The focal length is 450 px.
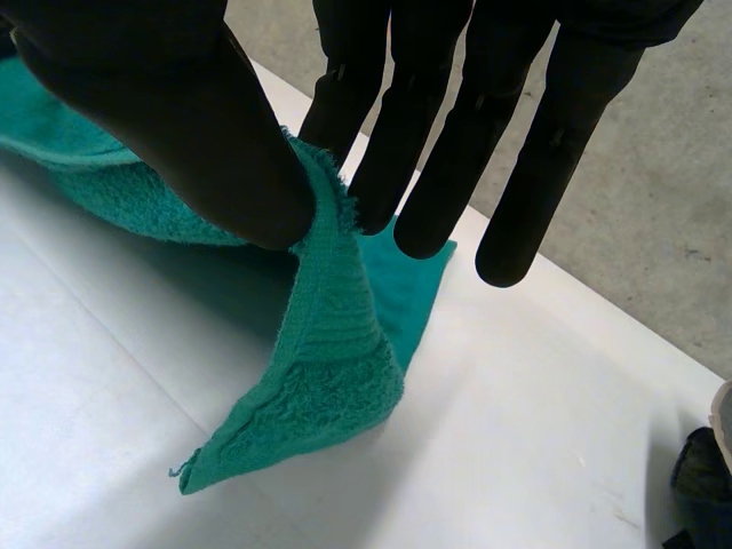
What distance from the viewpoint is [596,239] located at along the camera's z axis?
0.592m

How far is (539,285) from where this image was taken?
512mm

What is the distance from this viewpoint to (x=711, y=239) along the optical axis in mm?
524

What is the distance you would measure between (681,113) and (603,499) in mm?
444

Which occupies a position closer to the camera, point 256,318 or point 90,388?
point 90,388

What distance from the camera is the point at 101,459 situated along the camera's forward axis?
169 millimetres

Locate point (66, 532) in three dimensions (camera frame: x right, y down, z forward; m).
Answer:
(-0.097, 0.086, 0.146)

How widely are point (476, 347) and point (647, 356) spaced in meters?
0.270

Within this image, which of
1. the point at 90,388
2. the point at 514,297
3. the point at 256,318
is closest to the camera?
the point at 90,388

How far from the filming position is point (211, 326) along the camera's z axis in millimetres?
240

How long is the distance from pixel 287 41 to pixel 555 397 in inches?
27.16

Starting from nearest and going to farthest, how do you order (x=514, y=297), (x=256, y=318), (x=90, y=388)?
(x=90, y=388), (x=256, y=318), (x=514, y=297)

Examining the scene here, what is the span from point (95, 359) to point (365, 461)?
13.3 centimetres

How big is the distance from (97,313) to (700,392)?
0.561 metres

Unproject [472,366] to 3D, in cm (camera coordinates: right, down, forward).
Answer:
(8.0, 6.9, 32.3)

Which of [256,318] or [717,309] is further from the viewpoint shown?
[717,309]

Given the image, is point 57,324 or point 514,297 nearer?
point 57,324

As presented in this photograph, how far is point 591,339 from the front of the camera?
453 mm

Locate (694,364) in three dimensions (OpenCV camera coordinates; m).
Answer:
(0.405, 0.114, 0.542)

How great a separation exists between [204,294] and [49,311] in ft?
0.242

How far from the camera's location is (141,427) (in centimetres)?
18.4

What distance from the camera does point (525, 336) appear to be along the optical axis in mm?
391

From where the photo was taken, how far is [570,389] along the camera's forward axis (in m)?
0.355
